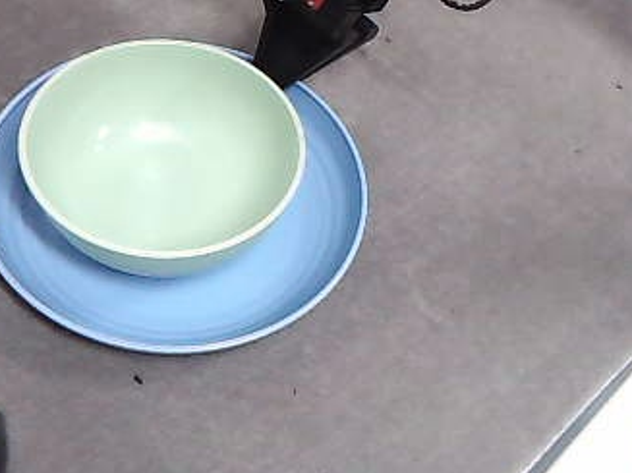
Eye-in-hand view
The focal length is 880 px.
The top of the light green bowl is 5 centimetres above the work surface.
